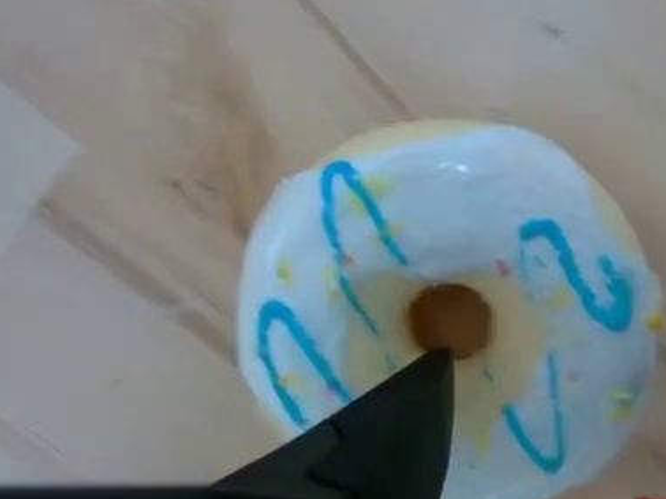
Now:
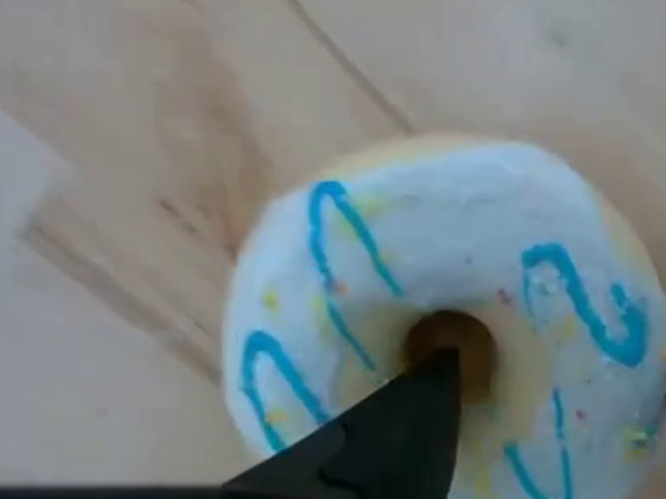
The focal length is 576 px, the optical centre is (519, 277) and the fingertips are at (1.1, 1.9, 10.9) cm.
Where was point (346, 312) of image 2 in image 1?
[354, 282]
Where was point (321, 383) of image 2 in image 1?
[331, 348]
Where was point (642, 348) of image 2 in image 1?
[628, 315]
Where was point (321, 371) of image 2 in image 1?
[331, 337]
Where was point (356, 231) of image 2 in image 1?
[366, 207]
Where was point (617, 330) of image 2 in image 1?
[605, 299]
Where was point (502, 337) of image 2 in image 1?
[500, 305]
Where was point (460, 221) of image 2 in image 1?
[463, 198]
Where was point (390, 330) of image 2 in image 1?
[395, 299]
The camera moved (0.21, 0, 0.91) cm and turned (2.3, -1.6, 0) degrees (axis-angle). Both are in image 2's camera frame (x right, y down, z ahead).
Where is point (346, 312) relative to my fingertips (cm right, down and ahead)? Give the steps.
In image 1: (354, 282)
Lens distortion: small
Corrected for the turn = (354, 282) rotated by (-2.3, 1.6, 0) degrees = (371, 305)
Shift in x = 371 - 346 = 25 px
Pixels from centre = 371 - 519 = -148 px
Depth = (focal length * move right - pixels from centre * move ahead) / shift = (576 * 0.21 - (-148) * 0.91) / 25 = (120.96 - (-134.68)) / 25 = 255.64 / 25 = 10.2 cm
Right of the camera = (x - centre x) * depth / focal length = (346 - 519) * 10.2 / 576 = -3.1 cm
Down from the camera = (y - centre y) * depth / focal length = (312 - 277) * 10.2 / 576 = 0.6 cm
Offset = (right, down, depth) - fingertips = (-3.1, 0.6, 10.2) - (1.1, 1.9, 10.9) = (-4.2, -1.3, -0.7) cm
Is that point where the fingertips would close? maybe
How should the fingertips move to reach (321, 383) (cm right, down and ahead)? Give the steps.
In image 1: (331, 348)
Lens distortion: small
Corrected for the turn = (331, 348) rotated by (-2.3, 1.6, 0) degrees = (348, 371)
Shift in x = 348 - 321 = 27 px
Pixels from centre = 348 - 519 = -171 px
Depth = (focal length * move right - pixels from centre * move ahead) / shift = (576 * 0.21 - (-171) * 0.91) / 27 = (120.96 - (-155.61)) / 27 = 276.57 / 27 = 10.2 cm
Right of the camera = (x - centre x) * depth / focal length = (321 - 519) * 10.2 / 576 = -3.5 cm
Down from the camera = (y - centre y) * depth / focal length = (383 - 277) * 10.2 / 576 = 1.9 cm
Offset = (right, down, depth) - fingertips = (-3.5, 1.9, 10.2) - (1.1, 1.9, 10.9) = (-4.6, 0.0, -0.7) cm
Is that point where the fingertips would close? maybe
